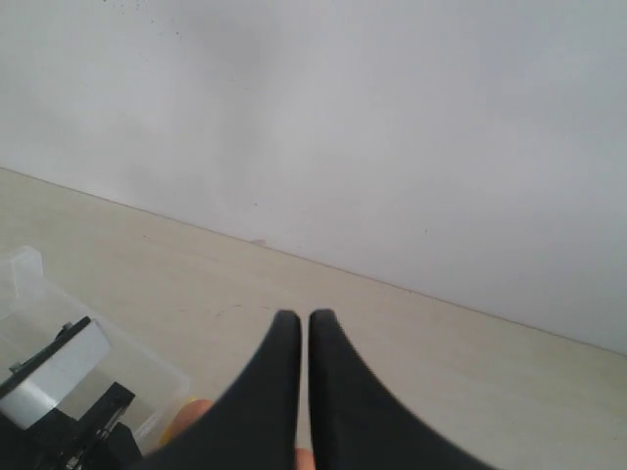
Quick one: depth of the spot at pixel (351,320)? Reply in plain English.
61.9 centimetres or so.
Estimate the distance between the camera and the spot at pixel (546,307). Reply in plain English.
Roughly 64.0 centimetres.
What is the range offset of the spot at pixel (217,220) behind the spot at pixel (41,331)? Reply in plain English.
Close to 19.0 centimetres.
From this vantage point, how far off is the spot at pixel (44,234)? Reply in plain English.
I'd estimate 65.4 centimetres.
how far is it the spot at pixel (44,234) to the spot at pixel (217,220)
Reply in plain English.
Straight line: 22.7 centimetres.
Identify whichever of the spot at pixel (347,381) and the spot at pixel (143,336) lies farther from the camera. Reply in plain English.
It would be the spot at pixel (143,336).
